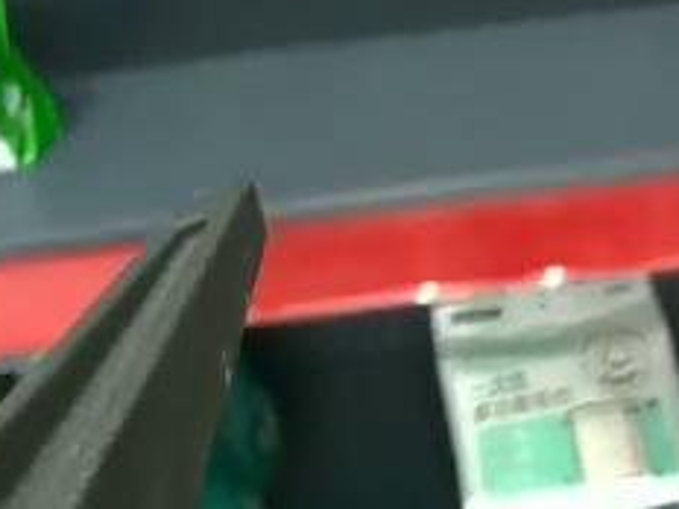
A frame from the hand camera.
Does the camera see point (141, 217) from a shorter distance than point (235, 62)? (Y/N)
Y
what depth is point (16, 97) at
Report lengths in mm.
Roughly 484 mm
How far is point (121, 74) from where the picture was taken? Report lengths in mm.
Roughly 540 mm
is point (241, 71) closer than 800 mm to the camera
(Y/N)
Y
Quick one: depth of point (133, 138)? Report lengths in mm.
Roughly 488 mm
